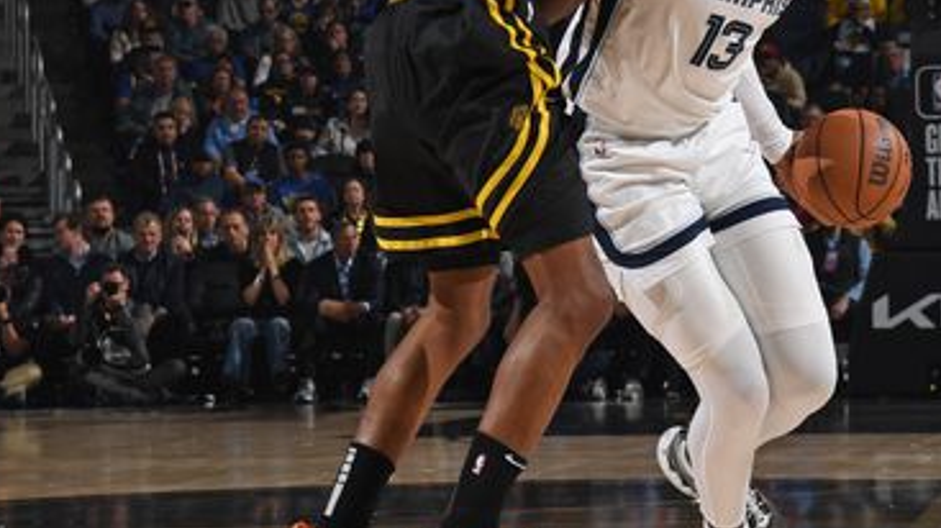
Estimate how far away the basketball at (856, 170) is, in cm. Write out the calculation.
Edge pixels: (785, 170), (912, 170)
Actual size: about 30.4 cm
Apparent size = 912 - 785 = 127 px
Focal length: about 2770 px
Distance = focal length * actual size / apparent size = 2770 * 30.4 / 127 = 663.1 cm
